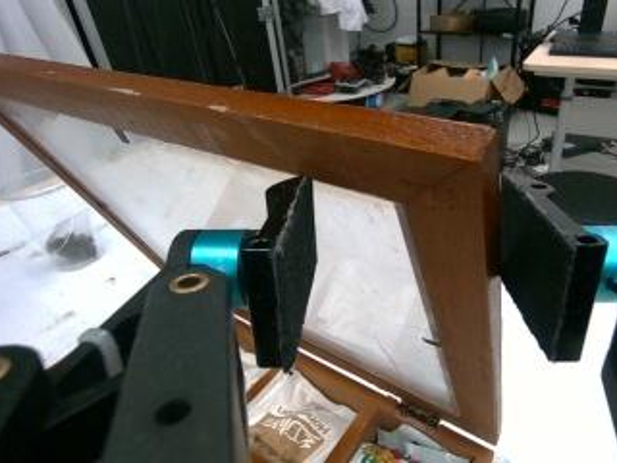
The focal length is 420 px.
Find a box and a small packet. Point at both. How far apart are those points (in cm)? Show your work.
Box: at (448, 81), depth: about 253.6 cm
Small packet: at (299, 423), depth: about 22.8 cm
Difference in the image plane: about 112.5 cm
Depth difference = 253.6 - 22.8 = 230.8 cm
Total distance = sqrt(difference in the image plane^2 + depth difference^2) = sqrt(112.5^2 + 230.8^2) = 256.8 cm
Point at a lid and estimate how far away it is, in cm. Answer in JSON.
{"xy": [403, 299], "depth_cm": 13.9}
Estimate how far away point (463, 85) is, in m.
2.478
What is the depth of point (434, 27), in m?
2.891
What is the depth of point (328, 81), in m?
3.070
